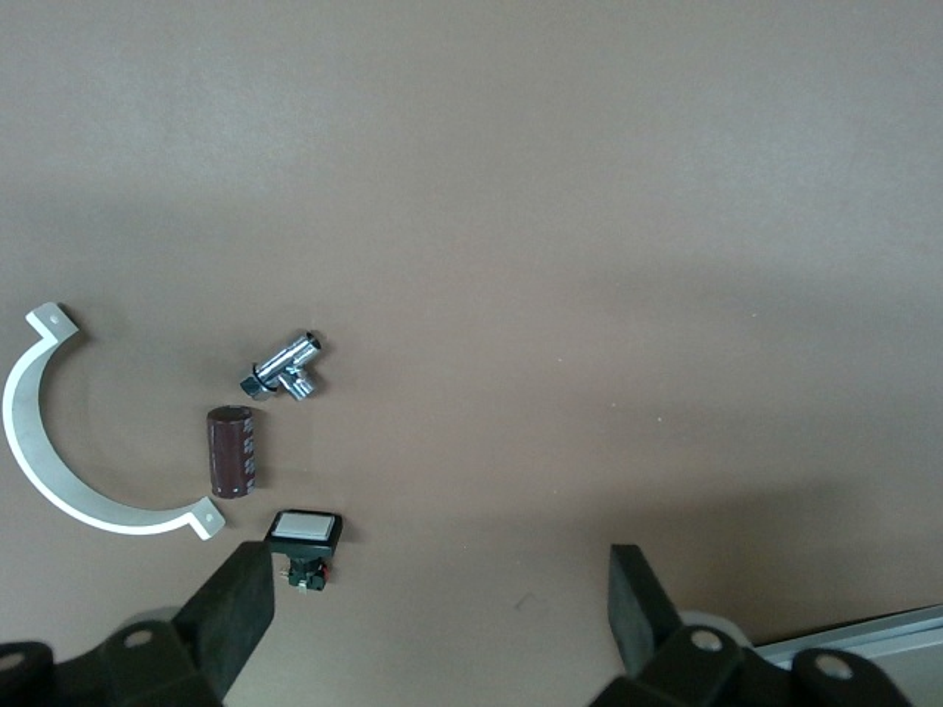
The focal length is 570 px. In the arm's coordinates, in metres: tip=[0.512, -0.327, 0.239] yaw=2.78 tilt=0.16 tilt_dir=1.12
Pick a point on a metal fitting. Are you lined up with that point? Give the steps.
Metal fitting: pixel (283, 368)
Where the gripper would land: (466, 363)
Error right in the image ≈ -0.123 m
Error up in the image ≈ 0.003 m
Image right, in the arm's axes = (cos(yaw), sin(yaw)) = (cos(2.78), sin(2.78)) = (-0.935, 0.354)
Image up, in the arm's axes = (-sin(yaw), cos(yaw)) = (-0.354, -0.935)
Move = error right × image right + error up × image up = -0.123 × (-0.935, 0.354) + 0.003 × (-0.354, -0.935) = (0.114, -0.046) m
New position = tip + move = (0.512, -0.327) + (0.114, -0.046) = (0.626, -0.373) m
Distance to move = √(0.114² + (-0.046)²) = 0.123 m
Lined up (within 0.02 m)? 0.123 ≥ 0.02, so no
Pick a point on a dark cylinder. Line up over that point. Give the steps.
Dark cylinder: pixel (227, 423)
Where the gripper would land: (466, 363)
Error right in the image ≈ -0.165 m
Error up in the image ≈ -0.035 m
Image right, in the arm's axes = (cos(yaw), sin(yaw)) = (cos(2.78), sin(2.78)) = (-0.935, 0.354)
Image up, in the arm's axes = (-sin(yaw), cos(yaw)) = (-0.354, -0.935)
Move = error right × image right + error up × image up = -0.165 × (-0.935, 0.354) + (-0.035) × (-0.354, -0.935) = (0.167, -0.026) m
New position = tip + move = (0.512, -0.327) + (0.167, -0.026) = (0.679, -0.353) m
Distance to move = √(0.167² + (-0.026)²) = 0.169 m
Lined up before the move (within 0.02 m)? 0.169 ≥ 0.02, so no
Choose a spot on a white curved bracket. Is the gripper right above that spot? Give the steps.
White curved bracket: pixel (31, 445)
Where the gripper would land: (466, 363)
Error right in the image ≈ -0.318 m
Error up in the image ≈ -0.055 m
Image right, in the arm's axes = (cos(yaw), sin(yaw)) = (cos(2.78), sin(2.78)) = (-0.935, 0.354)
Image up, in the arm's axes = (-sin(yaw), cos(yaw)) = (-0.354, -0.935)
Move = error right × image right + error up × image up = -0.318 × (-0.935, 0.354) + (-0.055) × (-0.354, -0.935) = (0.317, -0.061) m
New position = tip + move = (0.512, -0.327) + (0.317, -0.061) = (0.829, -0.388) m
Distance to move = √(0.317² + (-0.061)²) = 0.323 m
Lined up (within 0.02 m)? 0.323 ≥ 0.02, so no
